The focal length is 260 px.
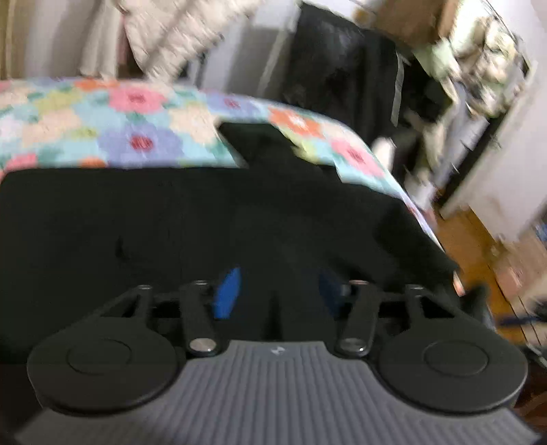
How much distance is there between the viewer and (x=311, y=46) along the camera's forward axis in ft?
2.692

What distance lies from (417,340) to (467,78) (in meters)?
1.628

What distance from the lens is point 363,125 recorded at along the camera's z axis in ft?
3.323

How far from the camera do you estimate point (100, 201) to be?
0.243m

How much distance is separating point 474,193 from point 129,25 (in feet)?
10.758

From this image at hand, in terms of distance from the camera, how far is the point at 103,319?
2.43 inches

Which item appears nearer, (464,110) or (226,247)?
(226,247)

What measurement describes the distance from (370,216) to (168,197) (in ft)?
0.889

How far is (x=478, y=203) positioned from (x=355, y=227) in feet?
9.893

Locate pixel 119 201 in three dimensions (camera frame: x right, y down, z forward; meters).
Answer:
(-0.178, -0.019, 0.253)

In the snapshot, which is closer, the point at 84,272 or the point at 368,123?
the point at 84,272

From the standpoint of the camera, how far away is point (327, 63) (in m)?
0.868

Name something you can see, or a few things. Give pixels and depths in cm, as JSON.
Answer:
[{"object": "bedspread", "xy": [103, 120], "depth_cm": 38.5}]

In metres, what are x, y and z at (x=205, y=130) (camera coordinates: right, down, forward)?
(-0.137, -0.171, 0.469)

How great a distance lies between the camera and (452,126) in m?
1.118

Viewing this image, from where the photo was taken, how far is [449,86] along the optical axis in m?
0.992

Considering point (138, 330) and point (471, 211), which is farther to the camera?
point (471, 211)

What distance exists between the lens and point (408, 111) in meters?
1.154
